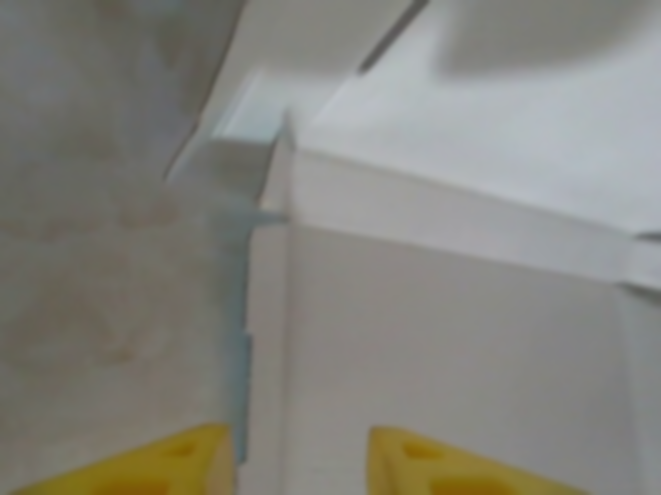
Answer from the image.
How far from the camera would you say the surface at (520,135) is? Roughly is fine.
19cm
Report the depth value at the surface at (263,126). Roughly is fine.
18cm
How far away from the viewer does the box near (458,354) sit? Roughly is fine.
21cm
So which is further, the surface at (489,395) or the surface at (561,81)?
the surface at (489,395)
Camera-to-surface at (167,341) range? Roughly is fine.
16cm
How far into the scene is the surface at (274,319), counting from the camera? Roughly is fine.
18cm
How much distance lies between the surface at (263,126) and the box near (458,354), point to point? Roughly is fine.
12cm
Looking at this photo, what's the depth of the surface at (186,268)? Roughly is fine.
17cm
